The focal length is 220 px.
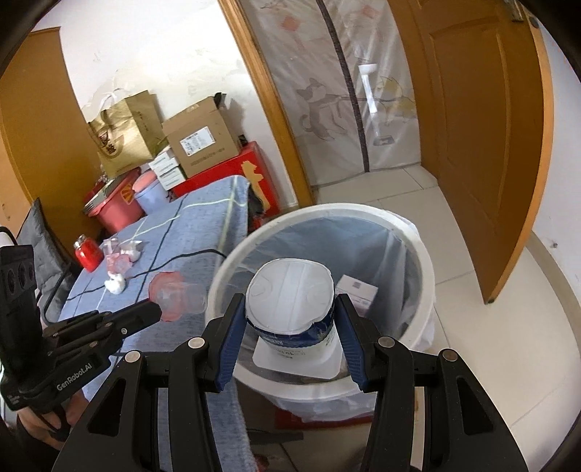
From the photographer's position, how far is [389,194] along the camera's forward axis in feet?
3.683

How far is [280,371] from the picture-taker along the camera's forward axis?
5.27 inches

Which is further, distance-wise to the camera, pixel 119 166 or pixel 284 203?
pixel 284 203

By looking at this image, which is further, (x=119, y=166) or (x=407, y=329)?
(x=119, y=166)

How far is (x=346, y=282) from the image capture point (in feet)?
0.920

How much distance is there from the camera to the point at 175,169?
0.795 meters

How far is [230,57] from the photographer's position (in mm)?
658

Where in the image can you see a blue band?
[292,339]

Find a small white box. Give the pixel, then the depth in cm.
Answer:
(358, 291), 26.7 cm

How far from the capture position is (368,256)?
284 millimetres

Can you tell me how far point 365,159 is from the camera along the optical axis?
1259mm

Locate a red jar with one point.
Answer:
(88, 256)

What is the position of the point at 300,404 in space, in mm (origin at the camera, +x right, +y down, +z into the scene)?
(12, 154, 176)

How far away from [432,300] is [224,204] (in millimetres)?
395

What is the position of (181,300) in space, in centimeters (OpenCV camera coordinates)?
(-8.6, 4.6, 16.3)

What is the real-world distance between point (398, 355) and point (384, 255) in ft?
0.682

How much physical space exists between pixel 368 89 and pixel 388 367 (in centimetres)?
132.1

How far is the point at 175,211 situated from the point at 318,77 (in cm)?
100.2

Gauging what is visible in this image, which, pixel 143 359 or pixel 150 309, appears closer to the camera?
pixel 143 359

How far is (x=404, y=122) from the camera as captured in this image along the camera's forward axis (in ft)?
3.497
